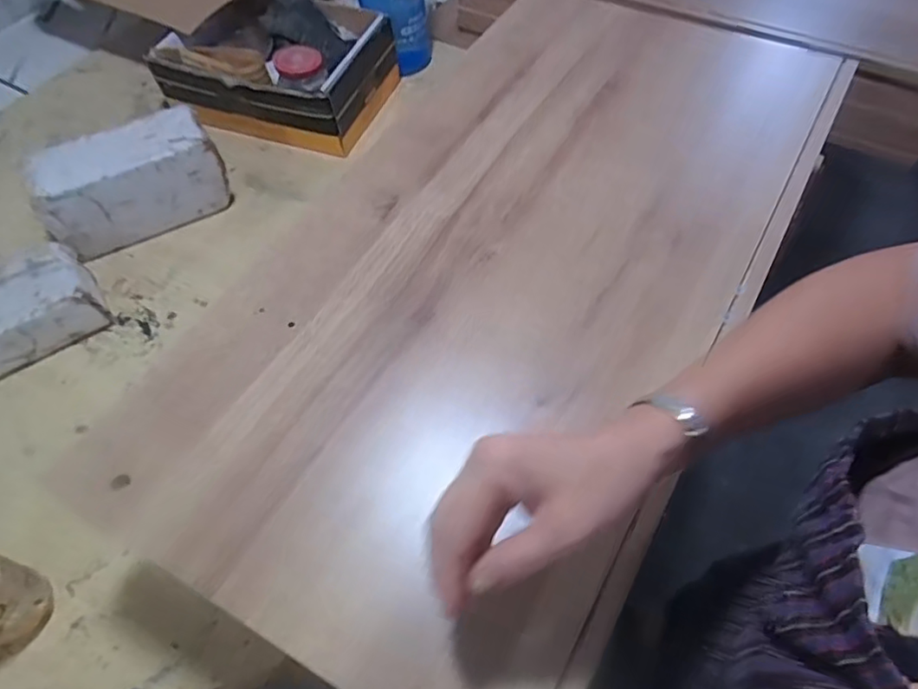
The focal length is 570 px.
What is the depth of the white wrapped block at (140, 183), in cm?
75.1
